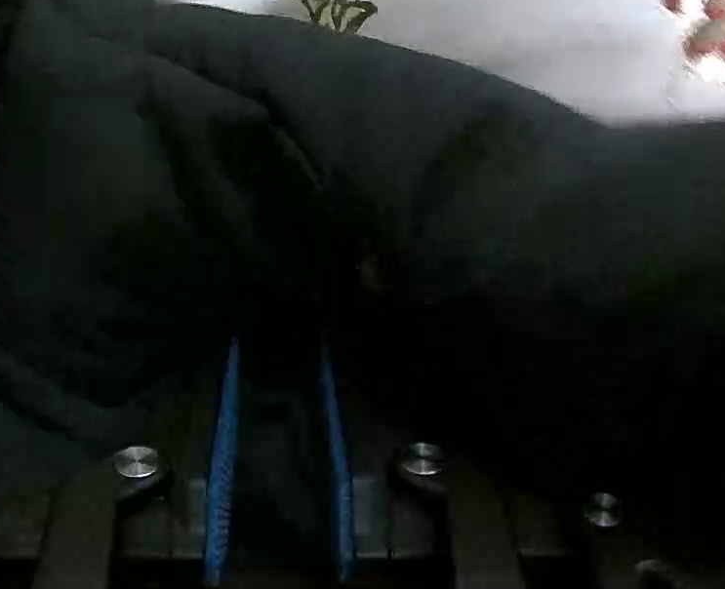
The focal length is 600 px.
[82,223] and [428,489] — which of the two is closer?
[428,489]

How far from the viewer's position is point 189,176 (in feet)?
0.36

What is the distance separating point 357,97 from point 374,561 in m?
0.08

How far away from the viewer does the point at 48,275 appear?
10.9cm

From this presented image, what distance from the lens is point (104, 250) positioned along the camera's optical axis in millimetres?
108

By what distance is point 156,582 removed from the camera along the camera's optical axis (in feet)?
0.23

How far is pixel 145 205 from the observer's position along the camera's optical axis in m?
0.11

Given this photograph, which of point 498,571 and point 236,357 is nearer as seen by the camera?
point 498,571

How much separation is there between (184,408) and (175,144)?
5.0 centimetres

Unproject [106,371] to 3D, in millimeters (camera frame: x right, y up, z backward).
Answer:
(-52, -17, -117)

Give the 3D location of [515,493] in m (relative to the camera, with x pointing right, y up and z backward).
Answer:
(0.022, -0.029, -0.081)

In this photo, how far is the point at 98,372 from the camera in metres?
0.12

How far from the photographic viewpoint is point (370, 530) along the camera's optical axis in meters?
0.07

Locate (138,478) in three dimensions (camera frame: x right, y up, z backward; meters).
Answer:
(-0.029, -0.026, -0.075)

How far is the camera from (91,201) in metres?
0.10

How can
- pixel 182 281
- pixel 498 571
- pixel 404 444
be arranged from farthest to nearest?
pixel 182 281, pixel 404 444, pixel 498 571

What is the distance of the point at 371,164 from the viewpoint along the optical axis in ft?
0.34

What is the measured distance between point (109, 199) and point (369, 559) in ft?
0.26

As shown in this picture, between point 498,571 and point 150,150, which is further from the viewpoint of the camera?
point 150,150

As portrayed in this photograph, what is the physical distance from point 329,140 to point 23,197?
63mm

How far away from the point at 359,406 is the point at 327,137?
4.7 centimetres

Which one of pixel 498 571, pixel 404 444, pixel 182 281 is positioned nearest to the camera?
pixel 498 571

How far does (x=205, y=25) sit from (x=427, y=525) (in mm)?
104
